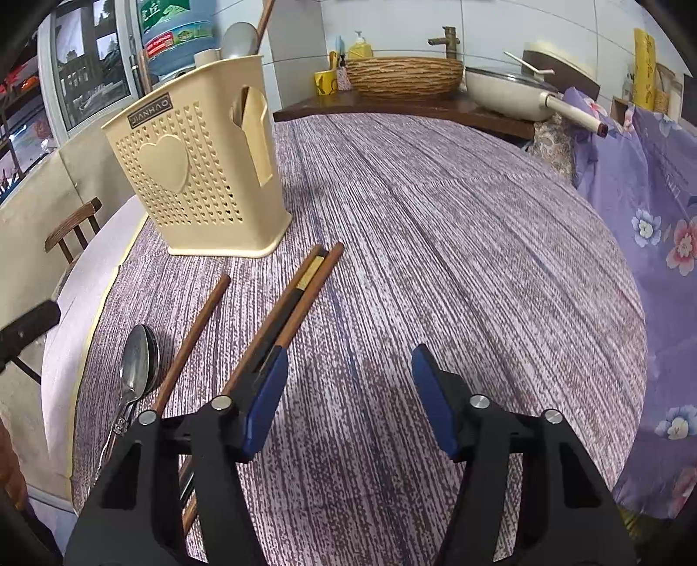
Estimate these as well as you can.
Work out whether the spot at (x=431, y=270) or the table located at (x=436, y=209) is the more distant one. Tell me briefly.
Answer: The table located at (x=436, y=209).
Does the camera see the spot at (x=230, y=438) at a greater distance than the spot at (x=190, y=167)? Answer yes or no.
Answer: No.
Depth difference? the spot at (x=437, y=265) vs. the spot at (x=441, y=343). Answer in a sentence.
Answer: I'd say 4.2 cm.
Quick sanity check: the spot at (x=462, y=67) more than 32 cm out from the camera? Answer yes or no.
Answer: Yes.
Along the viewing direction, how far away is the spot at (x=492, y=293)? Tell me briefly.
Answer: 16.4 cm.
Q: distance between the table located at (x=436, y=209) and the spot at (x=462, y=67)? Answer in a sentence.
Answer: It comes to 72.3 cm.
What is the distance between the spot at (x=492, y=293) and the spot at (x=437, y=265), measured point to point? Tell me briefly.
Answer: About 4.5 cm apart.
